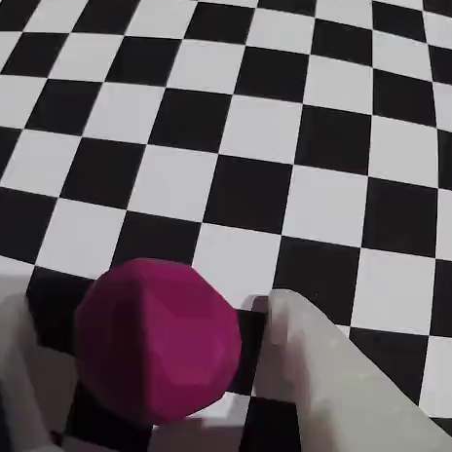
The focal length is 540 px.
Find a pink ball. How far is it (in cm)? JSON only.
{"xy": [159, 334], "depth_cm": 9.1}
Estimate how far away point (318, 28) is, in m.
0.16
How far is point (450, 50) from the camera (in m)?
0.16
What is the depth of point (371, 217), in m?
0.13
